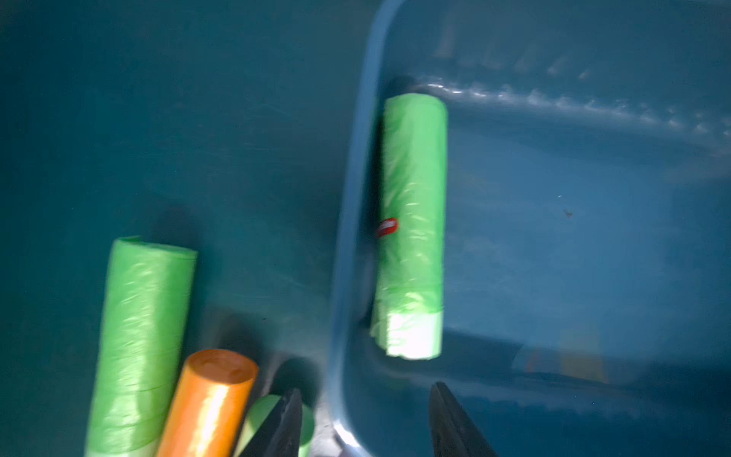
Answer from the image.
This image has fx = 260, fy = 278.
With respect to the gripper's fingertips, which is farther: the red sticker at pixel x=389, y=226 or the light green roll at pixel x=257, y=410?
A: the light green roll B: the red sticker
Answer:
A
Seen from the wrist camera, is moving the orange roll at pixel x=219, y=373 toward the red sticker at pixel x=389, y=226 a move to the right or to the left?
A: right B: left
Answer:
A
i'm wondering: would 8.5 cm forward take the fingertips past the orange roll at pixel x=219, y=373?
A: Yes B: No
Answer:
A
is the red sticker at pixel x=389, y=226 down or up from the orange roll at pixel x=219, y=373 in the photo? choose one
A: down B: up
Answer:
B
